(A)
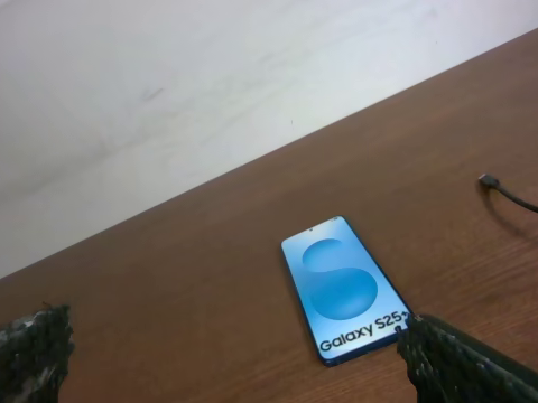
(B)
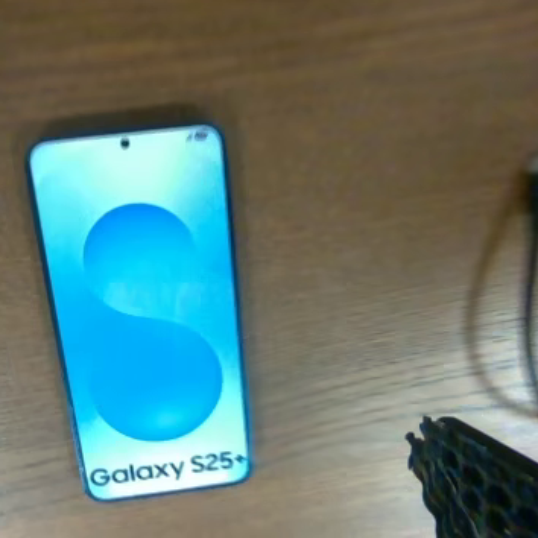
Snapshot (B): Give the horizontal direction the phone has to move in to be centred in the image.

right

